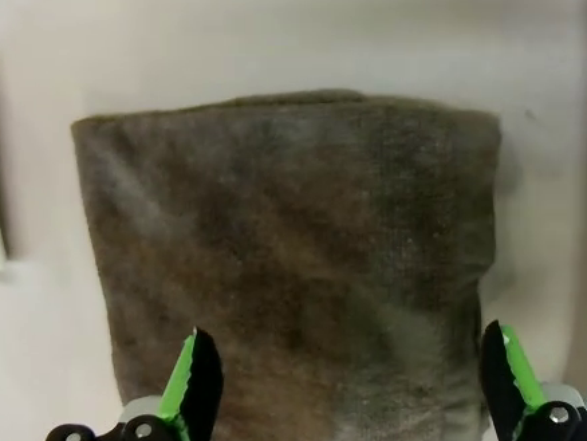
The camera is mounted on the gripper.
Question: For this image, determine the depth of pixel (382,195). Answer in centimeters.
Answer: 16.0 cm.

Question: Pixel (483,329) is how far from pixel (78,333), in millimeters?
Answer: 201 mm.

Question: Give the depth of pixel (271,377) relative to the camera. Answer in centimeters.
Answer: 20.1 cm.

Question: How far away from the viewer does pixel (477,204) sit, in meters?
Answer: 0.157 m.

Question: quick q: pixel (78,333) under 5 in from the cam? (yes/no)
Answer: No.

